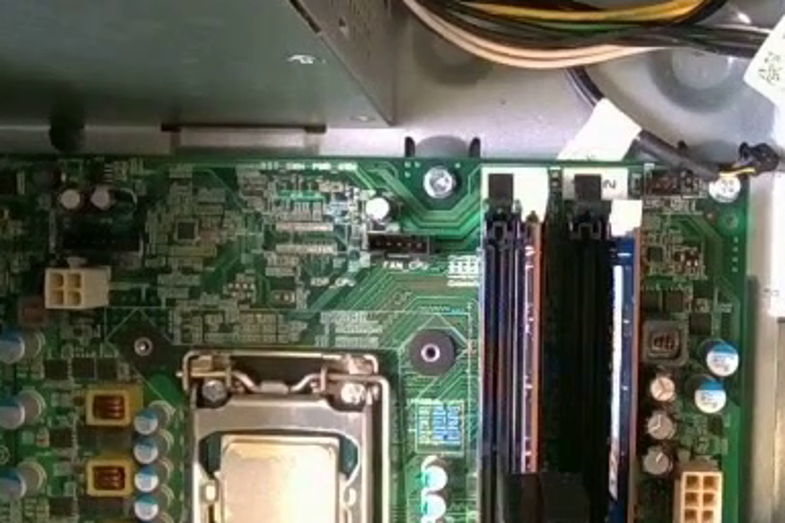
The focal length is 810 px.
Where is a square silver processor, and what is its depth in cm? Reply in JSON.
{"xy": [279, 481], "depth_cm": 20.5}
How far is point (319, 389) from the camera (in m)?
0.205
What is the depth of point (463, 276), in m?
0.207
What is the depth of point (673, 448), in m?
0.202
